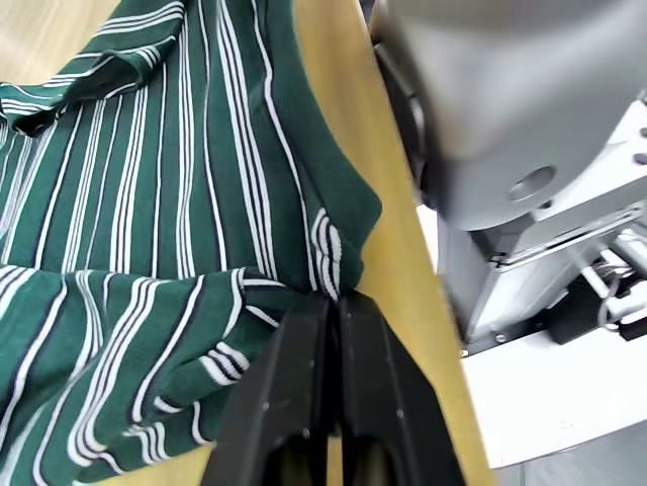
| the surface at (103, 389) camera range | 11 centimetres |
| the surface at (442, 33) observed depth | 12 centimetres |
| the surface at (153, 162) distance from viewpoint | 18 centimetres |
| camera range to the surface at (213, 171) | 13 centimetres |
